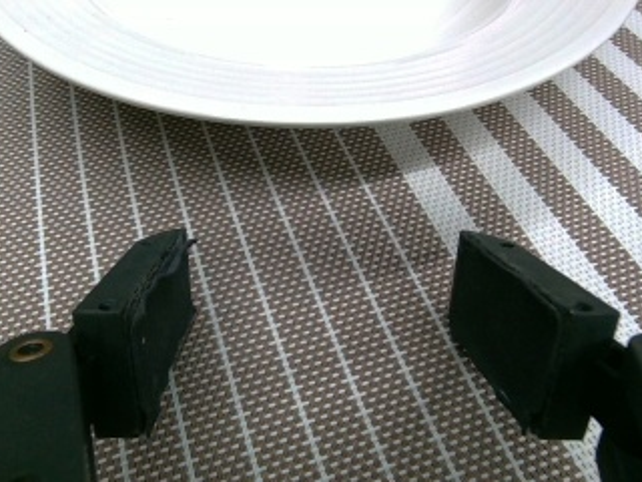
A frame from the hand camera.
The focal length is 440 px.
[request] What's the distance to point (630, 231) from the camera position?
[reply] 4.9 inches
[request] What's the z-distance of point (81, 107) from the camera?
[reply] 5.3 inches
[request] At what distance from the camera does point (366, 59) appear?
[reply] 5.8 inches
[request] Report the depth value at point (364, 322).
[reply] 4.2 inches
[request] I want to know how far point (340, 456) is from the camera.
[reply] 3.6 inches
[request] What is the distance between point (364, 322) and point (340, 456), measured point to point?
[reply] 1.2 inches
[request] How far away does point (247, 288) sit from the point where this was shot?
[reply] 4.3 inches
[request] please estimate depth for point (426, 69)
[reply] 4.3 inches
